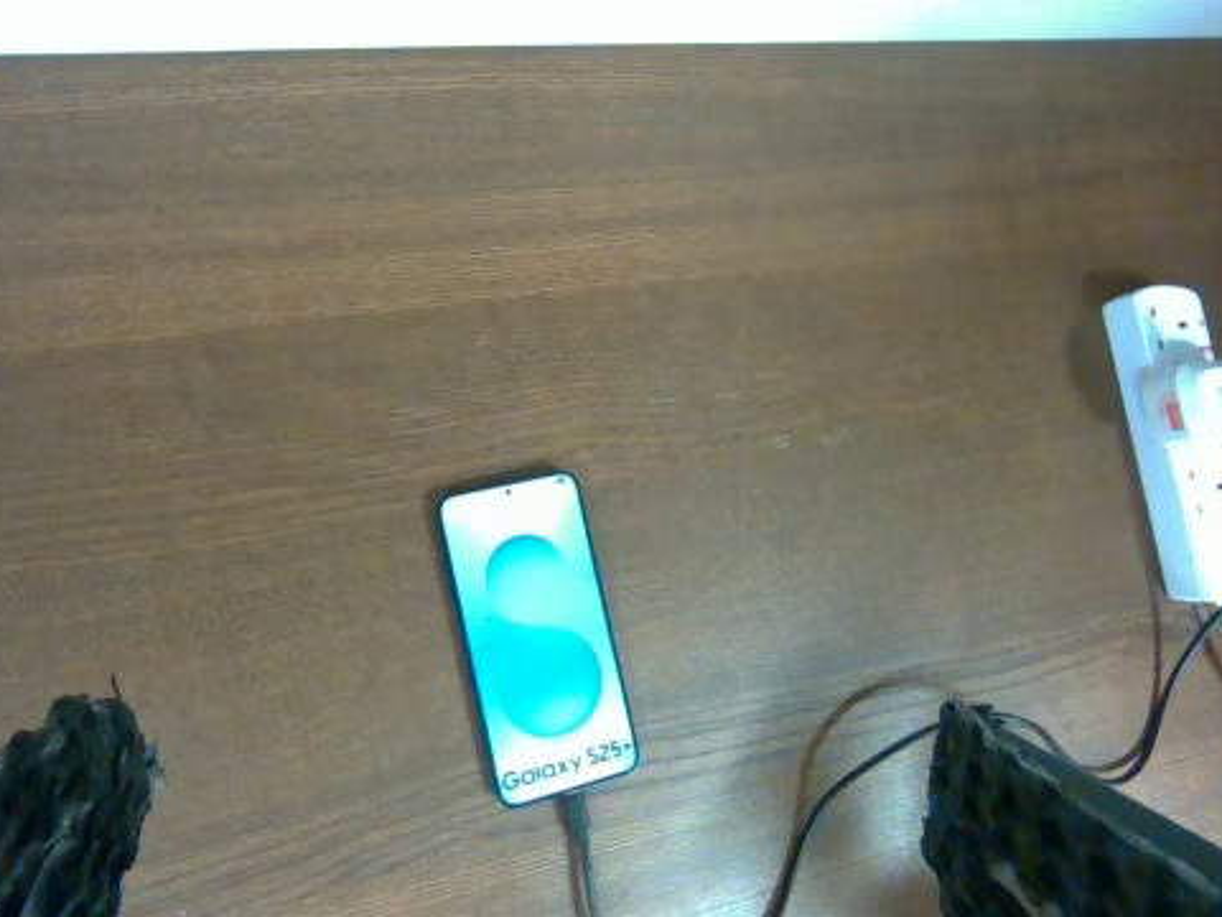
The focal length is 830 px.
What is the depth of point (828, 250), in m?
0.51
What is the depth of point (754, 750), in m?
0.45
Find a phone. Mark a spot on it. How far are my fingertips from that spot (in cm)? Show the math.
Where the fingertips would meet: at (545, 753), depth ≈ 9.5 cm
Phone: at (538, 635), depth ≈ 41.9 cm
Ahead = object depth - fingertip depth = 41.9 - 9.5 = 32.4 cm
Right of the fingertips ≈ -0.7 cm
Down from the fingertips ≈ 5.5 cm
Straight-line distance = √(ahead² + right² + down²) = √(32.4² + (-0.7)² + 5.5²) = 32.9 cm
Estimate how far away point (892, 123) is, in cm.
53.7
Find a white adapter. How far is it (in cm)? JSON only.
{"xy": [1190, 406], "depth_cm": 49.9}
